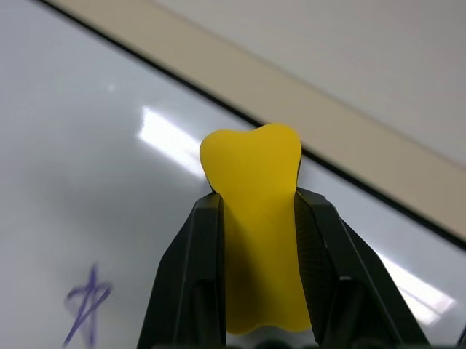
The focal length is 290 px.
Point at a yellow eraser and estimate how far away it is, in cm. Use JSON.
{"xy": [254, 211], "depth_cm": 9.5}
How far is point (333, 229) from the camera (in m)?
0.07
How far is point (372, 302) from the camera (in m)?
0.06
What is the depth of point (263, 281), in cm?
9.2
